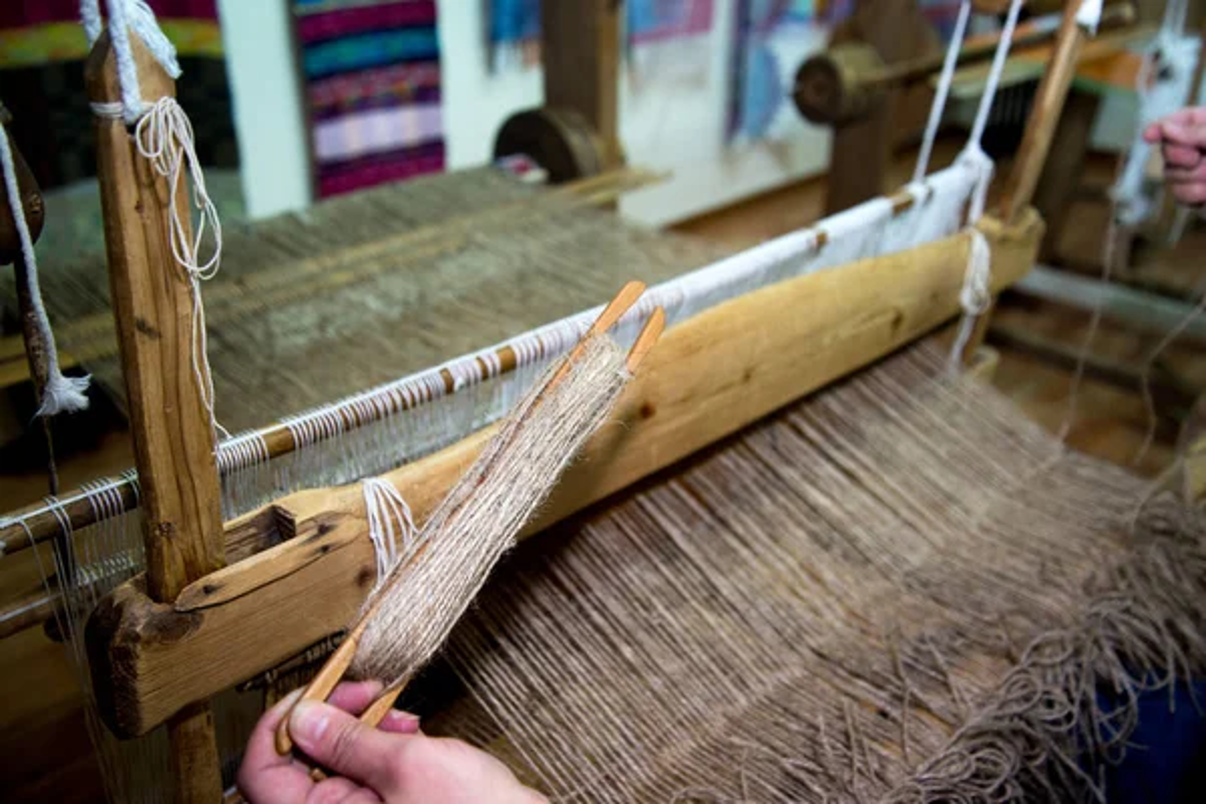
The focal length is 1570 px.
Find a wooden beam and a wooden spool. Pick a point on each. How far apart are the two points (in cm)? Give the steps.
Wooden beam: pixel (652, 439), depth ≈ 150.2 cm
Wooden spool: pixel (553, 143), depth ≈ 237.9 cm
Offset in the image plane ≈ 44.3 cm
Depth offset = 237.9 - 150.2 = 87.7 cm
Straight-line distance = √(offset in the image plane² + depth offset²) = √(44.3² + 87.7²) = 98.3 cm
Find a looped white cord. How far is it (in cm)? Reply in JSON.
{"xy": [171, 165], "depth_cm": 101.4}
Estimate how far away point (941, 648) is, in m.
1.55
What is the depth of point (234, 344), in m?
1.77
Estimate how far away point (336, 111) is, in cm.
287.7
